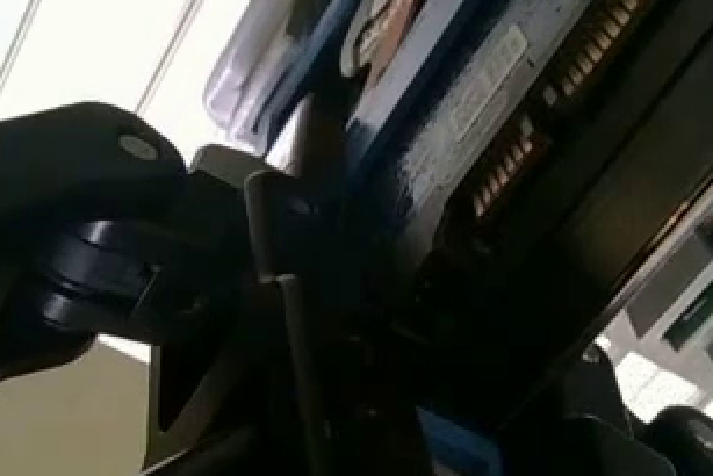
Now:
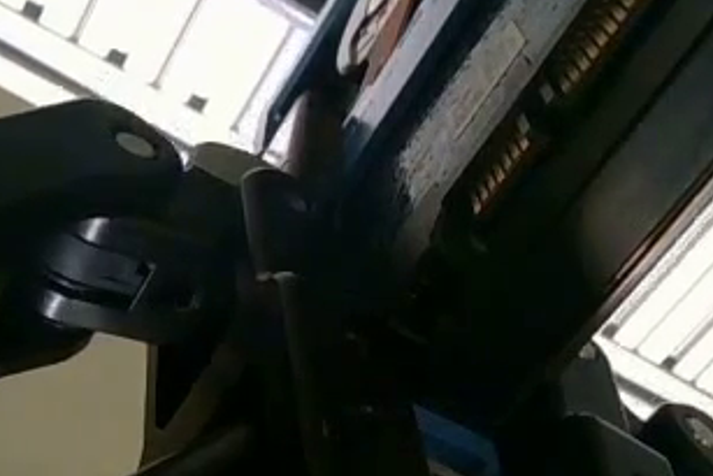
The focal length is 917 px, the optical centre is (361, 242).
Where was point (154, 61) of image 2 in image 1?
hidden
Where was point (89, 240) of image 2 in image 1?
moved
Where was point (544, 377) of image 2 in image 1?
on the gripper
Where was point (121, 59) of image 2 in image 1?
hidden
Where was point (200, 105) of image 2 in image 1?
hidden
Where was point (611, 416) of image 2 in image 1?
on the gripper
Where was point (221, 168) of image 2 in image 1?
on the gripper
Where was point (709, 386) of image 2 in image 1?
out of view
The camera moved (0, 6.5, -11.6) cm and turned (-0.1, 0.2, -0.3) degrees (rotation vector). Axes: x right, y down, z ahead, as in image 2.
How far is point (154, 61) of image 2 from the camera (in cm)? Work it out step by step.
Match in image 1: hidden, so can't triangulate
Depth by eye: about 40.8 cm
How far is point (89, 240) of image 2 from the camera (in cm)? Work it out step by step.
Match in image 1: it moved, so can't triangulate
Depth by eye: about 9.8 cm
